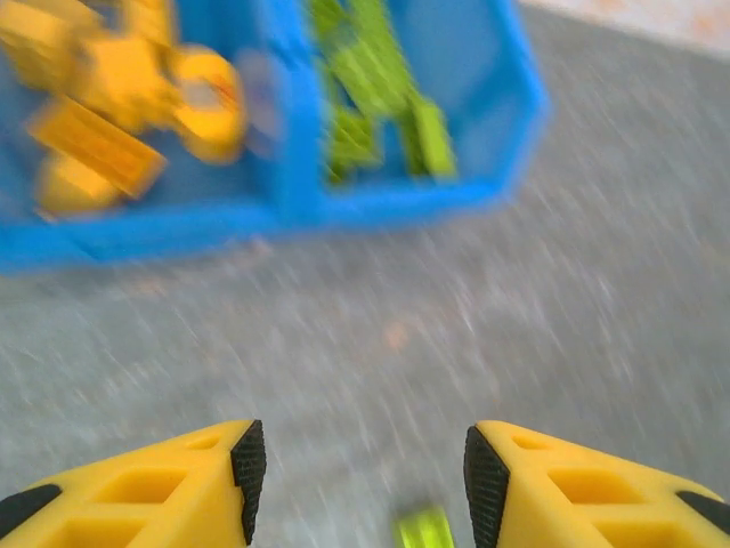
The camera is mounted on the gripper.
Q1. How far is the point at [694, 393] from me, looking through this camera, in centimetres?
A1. around 39.9 cm

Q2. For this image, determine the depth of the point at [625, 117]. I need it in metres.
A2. around 0.465 m

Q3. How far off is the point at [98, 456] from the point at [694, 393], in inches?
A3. around 18.5 in

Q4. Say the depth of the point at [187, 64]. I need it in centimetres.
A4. around 28.0 cm

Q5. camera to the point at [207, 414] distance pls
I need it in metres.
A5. around 0.267 m

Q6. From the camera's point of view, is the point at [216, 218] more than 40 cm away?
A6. no

